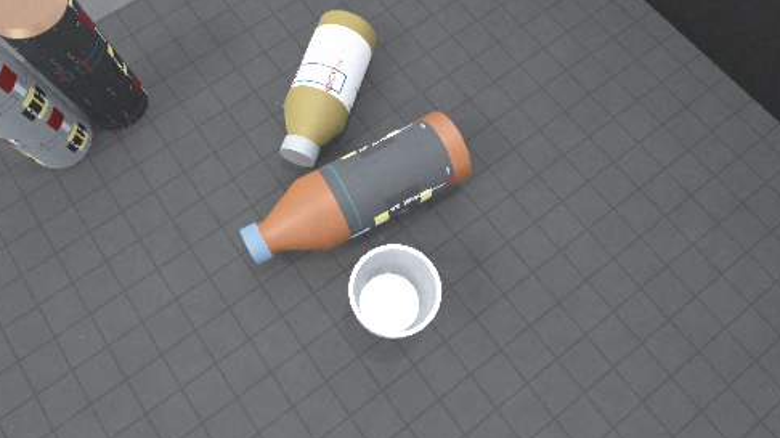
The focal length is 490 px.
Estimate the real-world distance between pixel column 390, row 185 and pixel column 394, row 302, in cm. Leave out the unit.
9.5

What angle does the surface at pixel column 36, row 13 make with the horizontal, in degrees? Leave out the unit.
1

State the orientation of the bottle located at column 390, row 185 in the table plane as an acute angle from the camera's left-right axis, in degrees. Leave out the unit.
29

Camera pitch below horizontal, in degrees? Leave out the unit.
73

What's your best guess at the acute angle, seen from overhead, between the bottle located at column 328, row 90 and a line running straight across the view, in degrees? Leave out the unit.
72

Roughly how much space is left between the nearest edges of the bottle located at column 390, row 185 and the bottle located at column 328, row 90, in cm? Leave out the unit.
1.0

